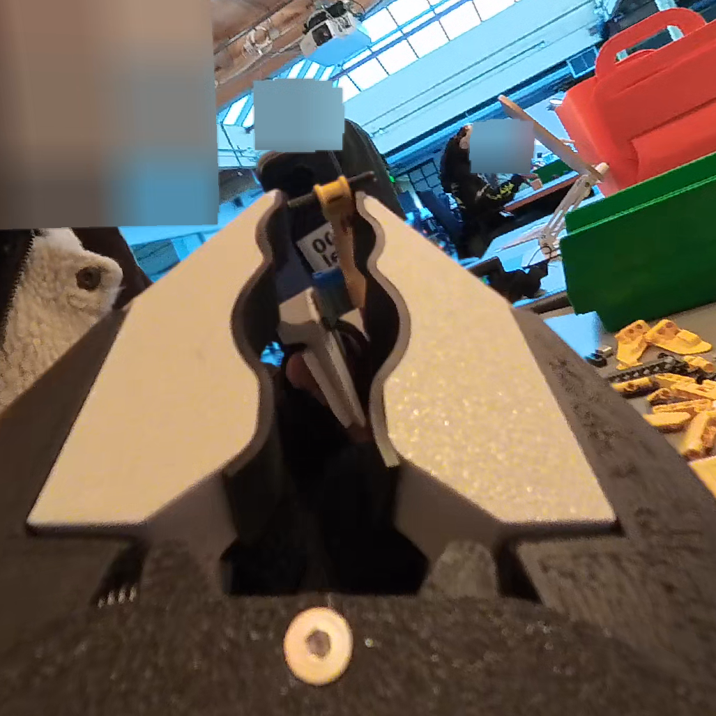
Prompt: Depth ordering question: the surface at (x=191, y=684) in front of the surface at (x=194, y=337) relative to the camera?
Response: yep

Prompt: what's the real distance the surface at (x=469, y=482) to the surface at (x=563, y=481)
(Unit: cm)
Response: 1.1

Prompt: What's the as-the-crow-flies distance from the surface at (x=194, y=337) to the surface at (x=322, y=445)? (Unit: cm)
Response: 23.1

